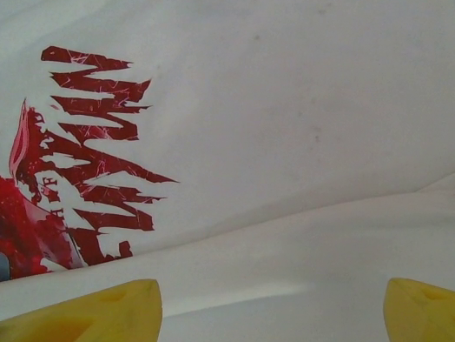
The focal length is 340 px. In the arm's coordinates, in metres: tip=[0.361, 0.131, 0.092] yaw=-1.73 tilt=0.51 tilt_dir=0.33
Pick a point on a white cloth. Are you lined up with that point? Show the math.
White cloth: pixel (316, 93)
Going straight down, the gripper lands at: (310, 239)
Error right in the image ≈ 0.003 m
Error up in the image ≈ 0.070 m
Image right, in the arm's axes = (cos(yaw), sin(yaw)) = (cos(-1.73), sin(-1.73)) = (-0.159, -0.987)
Image up, in the arm's axes = (-sin(yaw), cos(yaw)) = (0.987, -0.159)
Move = error right × image right + error up × image up = 0.003 × (-0.159, -0.987) + 0.070 × (0.987, -0.159) = (0.069, -0.014) m
Target = tip + move = (0.361, 0.131) + (0.069, -0.014) = (0.430, 0.117) m
Length of the move = √(0.069² + (-0.014)²) = 0.070 m
Lined up (within 0.02 m)? 0.070 ≥ 0.02, so no
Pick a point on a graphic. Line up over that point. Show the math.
Graphic: pixel (33, 241)
Going straight down, the gripper lands at: (310, 239)
Error right in the image ≈ -0.162 m
Error up in the image ≈ -0.009 m
Image right, in the arm's axes = (cos(yaw), sin(yaw)) = (cos(-1.73), sin(-1.73)) = (-0.159, -0.987)
Image up, in the arm's axes = (-sin(yaw), cos(yaw)) = (0.987, -0.159)
Move = error right × image right + error up × image up = -0.162 × (-0.159, -0.987) + (-0.009) × (0.987, -0.159) = (0.017, 0.161) m
Target = tip + move = (0.361, 0.131) + (0.017, 0.161) = (0.378, 0.292) m
Length of the move = √(0.017² + 0.161²) = 0.162 m
Lined up already (within 0.02 m)? 0.162 ≥ 0.02, so no
